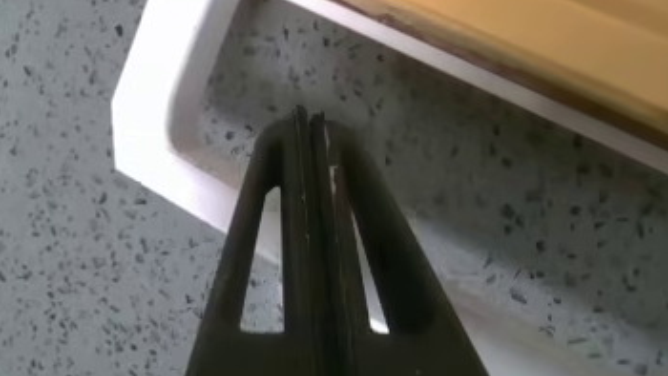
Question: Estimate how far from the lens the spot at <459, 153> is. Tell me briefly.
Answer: 162 mm from the camera.

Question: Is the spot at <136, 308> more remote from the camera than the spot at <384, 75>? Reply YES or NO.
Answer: YES

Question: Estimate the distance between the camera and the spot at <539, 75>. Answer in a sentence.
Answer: It's about 87 mm away.

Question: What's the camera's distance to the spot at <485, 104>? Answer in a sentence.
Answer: It's 159 mm away.

